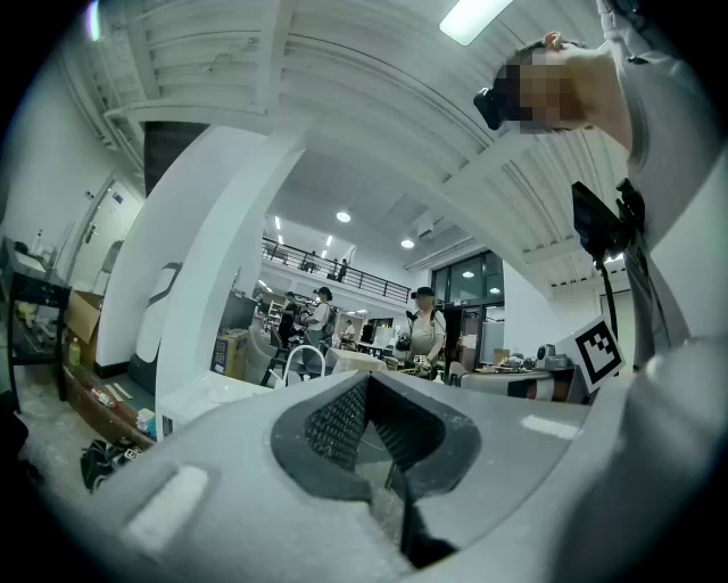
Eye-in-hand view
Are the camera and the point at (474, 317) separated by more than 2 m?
yes
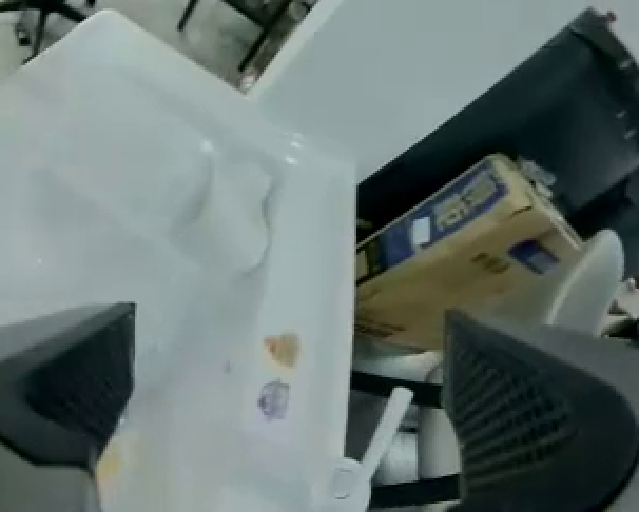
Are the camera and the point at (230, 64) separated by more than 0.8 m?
yes
